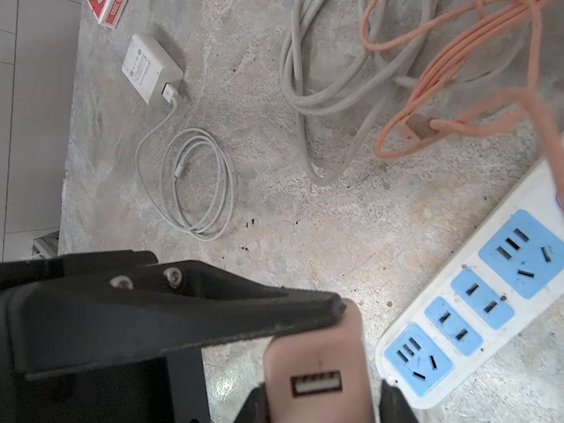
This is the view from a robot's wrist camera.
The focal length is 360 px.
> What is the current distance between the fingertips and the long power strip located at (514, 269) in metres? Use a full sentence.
Measured from the fingertips, the long power strip located at (514, 269) is 0.148 m away.
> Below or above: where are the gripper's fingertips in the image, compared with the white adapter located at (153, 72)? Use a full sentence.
In the image, the gripper's fingertips are below the white adapter located at (153, 72).
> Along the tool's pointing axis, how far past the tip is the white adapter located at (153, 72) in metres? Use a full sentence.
The forward distance from the fingertips along the gripper's pointing direction to the white adapter located at (153, 72) is 0.314 m.
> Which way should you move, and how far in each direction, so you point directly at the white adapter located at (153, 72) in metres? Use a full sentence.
To point right at the white adapter located at (153, 72), I need to shift 0.179 m left and 0.033 m up.
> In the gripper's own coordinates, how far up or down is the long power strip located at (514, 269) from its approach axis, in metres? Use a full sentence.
The gripper's vertical error to the long power strip located at (514, 269), expressed in its own frame, is 0.034 m down.
